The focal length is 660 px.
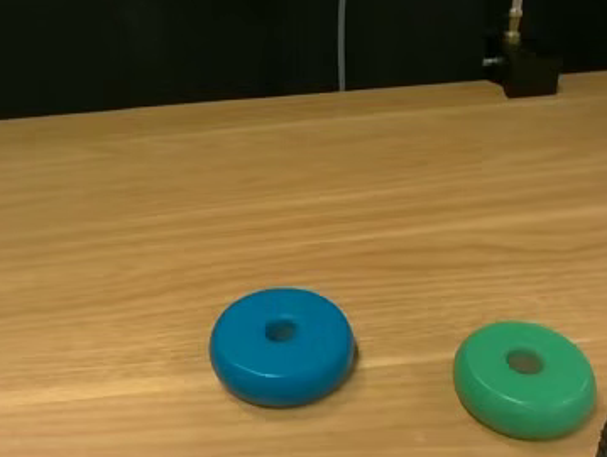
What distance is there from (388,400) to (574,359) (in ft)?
0.265

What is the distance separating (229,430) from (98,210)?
216 mm

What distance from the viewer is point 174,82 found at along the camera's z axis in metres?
0.670

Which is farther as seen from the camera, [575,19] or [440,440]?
[575,19]

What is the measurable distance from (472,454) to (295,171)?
261mm

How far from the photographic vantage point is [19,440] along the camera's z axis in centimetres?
27.9

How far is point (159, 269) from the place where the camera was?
1.258 feet

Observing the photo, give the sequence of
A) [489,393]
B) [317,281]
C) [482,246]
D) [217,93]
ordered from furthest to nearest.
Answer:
1. [217,93]
2. [482,246]
3. [317,281]
4. [489,393]

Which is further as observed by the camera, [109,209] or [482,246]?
[109,209]

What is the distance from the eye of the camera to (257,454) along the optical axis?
27.2cm

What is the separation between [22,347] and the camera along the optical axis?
1.079ft

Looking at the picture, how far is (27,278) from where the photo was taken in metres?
0.378

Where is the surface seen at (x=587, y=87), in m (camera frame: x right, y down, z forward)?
(0.257, -0.128, 0.606)

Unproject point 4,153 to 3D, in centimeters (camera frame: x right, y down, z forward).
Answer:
(-24.4, -6.1, 52.4)

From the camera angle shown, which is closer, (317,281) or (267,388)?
(267,388)

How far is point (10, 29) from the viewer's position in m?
0.620

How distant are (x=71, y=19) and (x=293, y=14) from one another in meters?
0.216

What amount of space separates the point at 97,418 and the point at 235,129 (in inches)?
12.22

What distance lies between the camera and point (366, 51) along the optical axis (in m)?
0.698

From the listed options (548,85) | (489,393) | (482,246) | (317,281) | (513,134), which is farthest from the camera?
(548,85)

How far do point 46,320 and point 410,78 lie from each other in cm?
49.5

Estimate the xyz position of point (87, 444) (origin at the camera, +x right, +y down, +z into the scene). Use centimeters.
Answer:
(-9.2, 9.1, 27.8)

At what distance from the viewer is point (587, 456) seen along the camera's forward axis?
269 mm
